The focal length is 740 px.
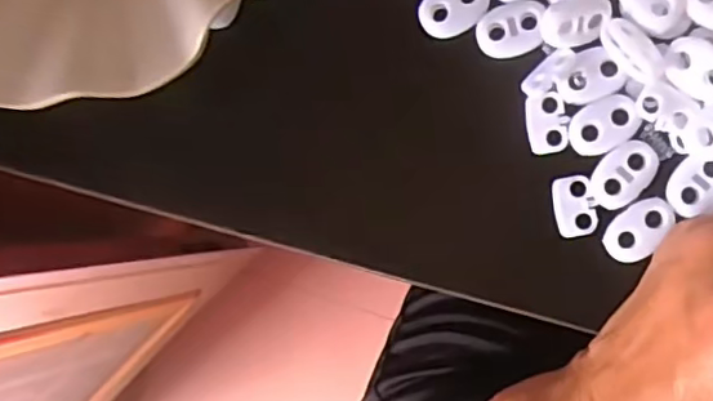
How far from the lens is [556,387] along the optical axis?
0.20 metres

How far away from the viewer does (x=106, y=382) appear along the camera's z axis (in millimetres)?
923

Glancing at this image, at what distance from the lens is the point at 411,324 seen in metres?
0.47

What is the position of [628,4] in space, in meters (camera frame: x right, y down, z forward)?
(0.080, -0.057, 0.210)

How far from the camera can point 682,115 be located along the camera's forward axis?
0.21 metres

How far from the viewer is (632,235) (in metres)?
0.21

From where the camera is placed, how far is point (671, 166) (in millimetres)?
212

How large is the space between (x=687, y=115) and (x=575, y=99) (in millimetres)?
34

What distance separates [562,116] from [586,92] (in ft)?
0.03

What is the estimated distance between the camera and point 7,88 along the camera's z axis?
252mm

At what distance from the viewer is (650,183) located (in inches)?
8.38

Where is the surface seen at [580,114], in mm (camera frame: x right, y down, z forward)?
(69, -26, 219)

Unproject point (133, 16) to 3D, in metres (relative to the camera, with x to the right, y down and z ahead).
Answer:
(-0.066, -0.056, 0.250)

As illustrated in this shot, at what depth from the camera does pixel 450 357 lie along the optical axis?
421 millimetres
